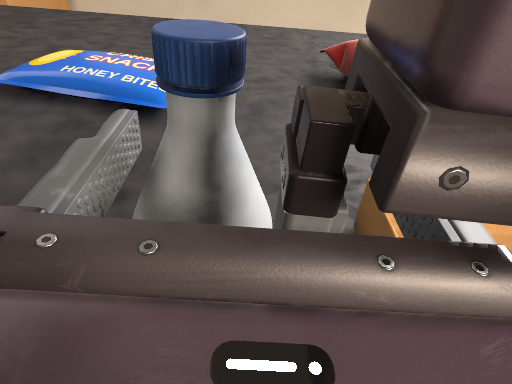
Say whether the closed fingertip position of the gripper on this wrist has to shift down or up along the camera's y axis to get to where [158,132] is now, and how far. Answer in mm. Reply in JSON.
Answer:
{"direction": "up", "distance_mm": 58}

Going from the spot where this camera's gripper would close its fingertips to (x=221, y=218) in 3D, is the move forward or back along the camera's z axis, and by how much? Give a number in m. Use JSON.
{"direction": "back", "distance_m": 0.026}

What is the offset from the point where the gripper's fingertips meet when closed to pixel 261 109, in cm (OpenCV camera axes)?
(0.7, -11.2, 40.9)

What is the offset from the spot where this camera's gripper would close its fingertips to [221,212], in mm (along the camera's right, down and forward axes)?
(-15, 33, -26)

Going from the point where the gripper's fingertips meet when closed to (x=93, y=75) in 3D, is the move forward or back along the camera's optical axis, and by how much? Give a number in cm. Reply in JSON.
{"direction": "forward", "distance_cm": 37.1}

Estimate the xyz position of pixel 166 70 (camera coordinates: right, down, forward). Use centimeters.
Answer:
(-2.9, -4.0, 11.3)

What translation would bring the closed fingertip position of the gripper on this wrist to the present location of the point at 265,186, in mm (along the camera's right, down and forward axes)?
(9, 19, 230)

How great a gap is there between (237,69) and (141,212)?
0.237 feet

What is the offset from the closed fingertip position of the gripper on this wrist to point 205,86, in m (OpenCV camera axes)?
(-0.018, -0.010, -0.049)

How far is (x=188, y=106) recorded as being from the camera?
120mm

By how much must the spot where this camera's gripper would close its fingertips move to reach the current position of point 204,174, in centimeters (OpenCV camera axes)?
(-2.1, 1.8, -3.2)

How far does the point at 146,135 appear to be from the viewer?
46.9cm

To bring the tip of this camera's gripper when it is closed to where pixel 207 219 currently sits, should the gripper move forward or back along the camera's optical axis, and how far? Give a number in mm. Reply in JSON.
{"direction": "back", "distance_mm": 28}

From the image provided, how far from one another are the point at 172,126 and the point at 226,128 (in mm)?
20

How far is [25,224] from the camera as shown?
2.90 inches

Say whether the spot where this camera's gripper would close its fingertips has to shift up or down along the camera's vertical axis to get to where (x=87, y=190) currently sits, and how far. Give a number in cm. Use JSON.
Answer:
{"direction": "down", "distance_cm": 2.4}

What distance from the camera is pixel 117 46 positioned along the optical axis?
0.810 m

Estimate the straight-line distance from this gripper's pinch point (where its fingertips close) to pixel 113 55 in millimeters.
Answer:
560

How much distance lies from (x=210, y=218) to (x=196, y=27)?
2.71 inches

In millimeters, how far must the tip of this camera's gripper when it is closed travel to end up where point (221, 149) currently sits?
36
